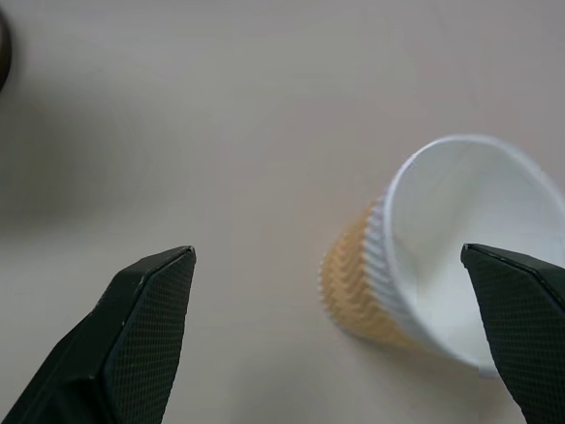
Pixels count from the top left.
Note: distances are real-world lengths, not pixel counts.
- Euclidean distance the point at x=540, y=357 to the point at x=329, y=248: 13 centimetres.
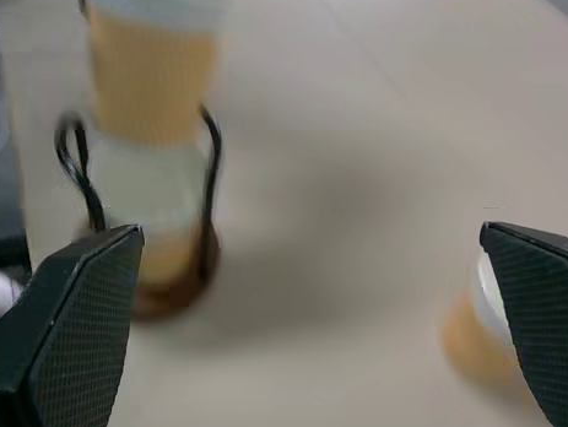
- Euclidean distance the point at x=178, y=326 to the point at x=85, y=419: 26 centimetres.
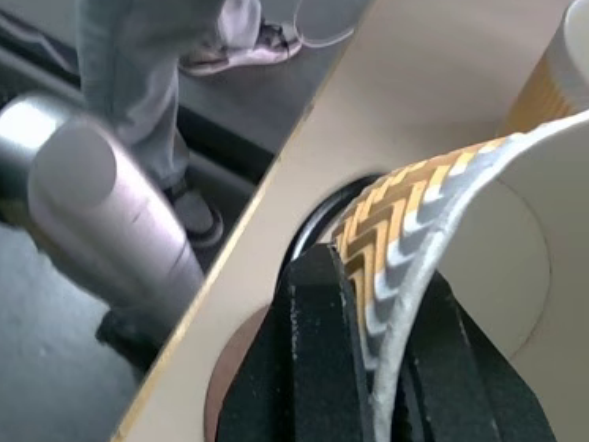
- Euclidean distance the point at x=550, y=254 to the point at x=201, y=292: 17 centimetres.
